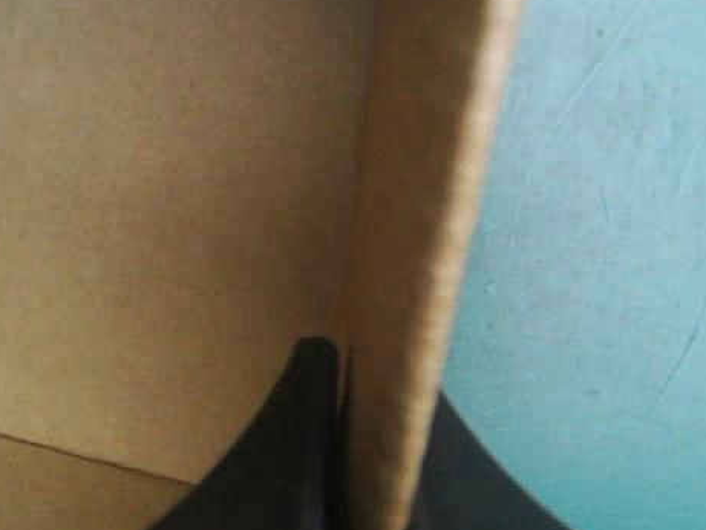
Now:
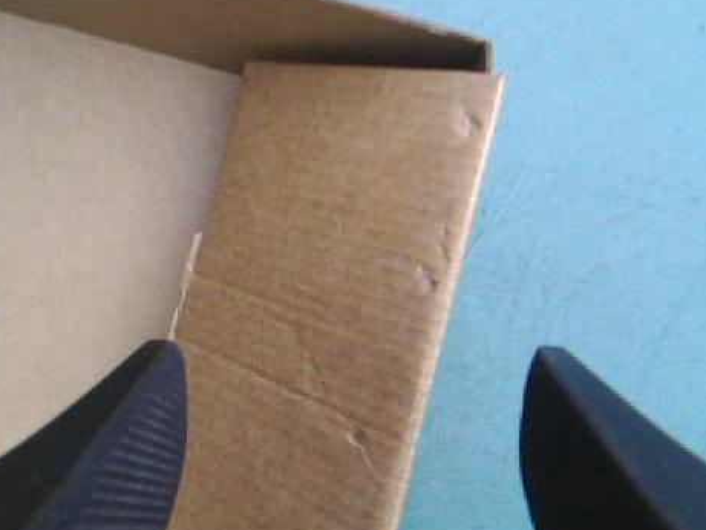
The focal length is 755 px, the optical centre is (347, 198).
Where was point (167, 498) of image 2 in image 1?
on the gripper
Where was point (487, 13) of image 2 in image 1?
out of view
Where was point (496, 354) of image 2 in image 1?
[615, 202]
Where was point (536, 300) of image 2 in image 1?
[665, 138]
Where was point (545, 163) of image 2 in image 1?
out of view
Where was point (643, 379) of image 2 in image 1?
out of view
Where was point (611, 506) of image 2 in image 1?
on the gripper
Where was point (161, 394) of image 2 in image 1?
on the gripper
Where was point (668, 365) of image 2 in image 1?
out of view
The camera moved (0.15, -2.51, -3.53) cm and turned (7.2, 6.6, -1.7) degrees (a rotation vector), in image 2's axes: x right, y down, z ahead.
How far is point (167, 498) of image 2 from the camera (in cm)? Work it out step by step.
In image 1: it moves with the camera, so can't triangulate
Depth: about 11.2 cm
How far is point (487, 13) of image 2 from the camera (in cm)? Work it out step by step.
In image 1: out of view, so can't triangulate
Depth: about 30.4 cm
